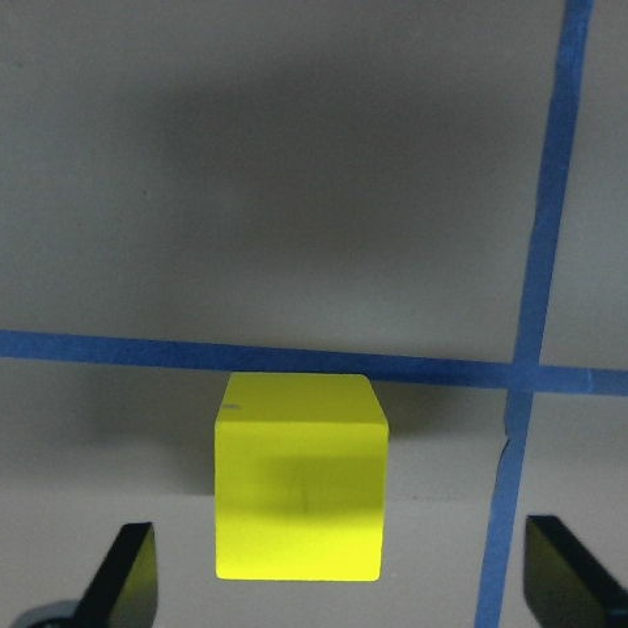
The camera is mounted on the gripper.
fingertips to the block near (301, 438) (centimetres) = 2.7
